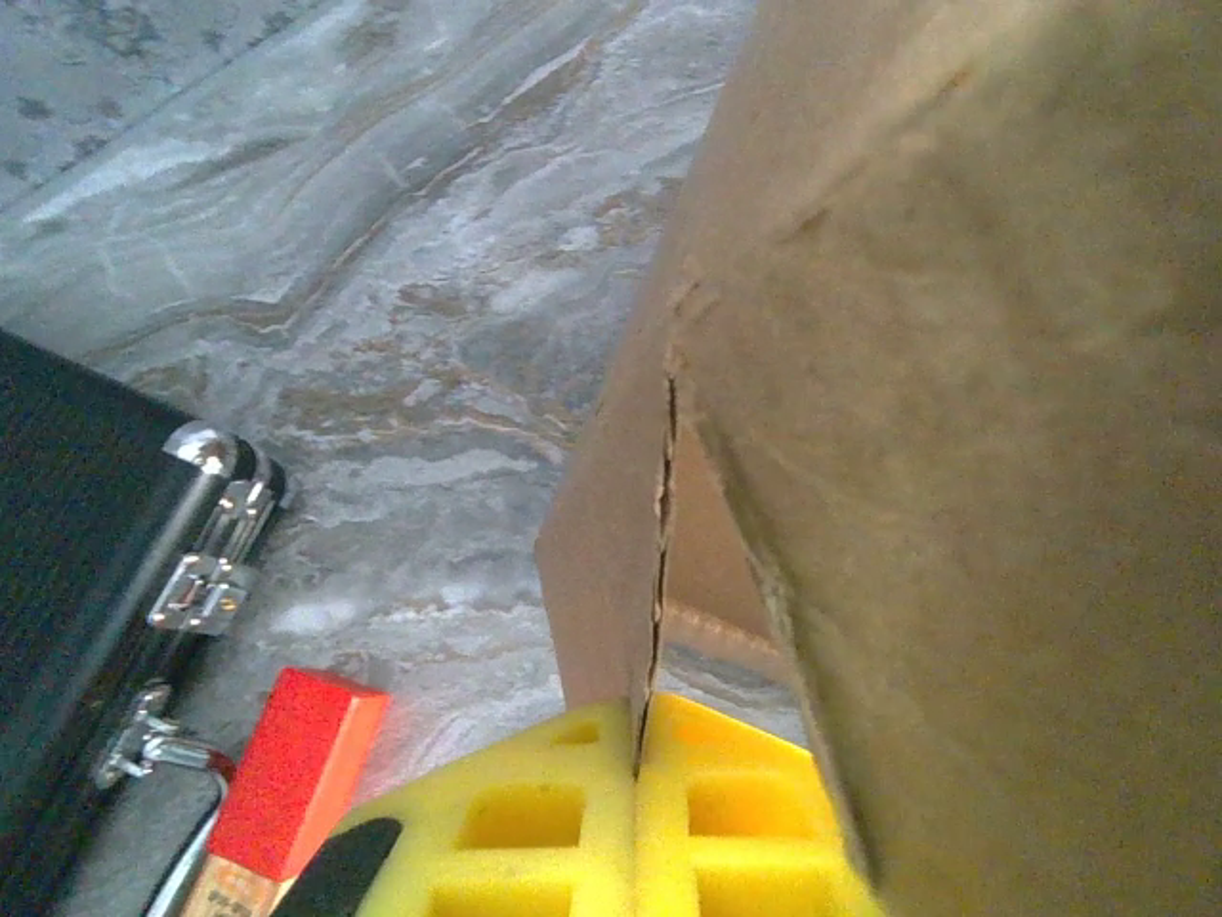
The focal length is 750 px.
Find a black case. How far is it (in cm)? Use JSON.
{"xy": [138, 507], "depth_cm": 23.3}
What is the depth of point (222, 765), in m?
0.256
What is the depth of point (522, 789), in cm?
7.0
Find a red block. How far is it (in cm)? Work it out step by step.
Location: (291, 793)
Edges: (244, 752), (352, 796)
Size in the image = sqrt((352 - 244)**2 + (796 - 752)**2) = 117 px
True size ~ 3.9 cm
Distance = focal length * true size / size in the image = 750 * 3.9 / 117 = 25.0 cm
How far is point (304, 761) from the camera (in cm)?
24.0
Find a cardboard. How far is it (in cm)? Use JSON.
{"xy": [898, 457], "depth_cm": 5.2}
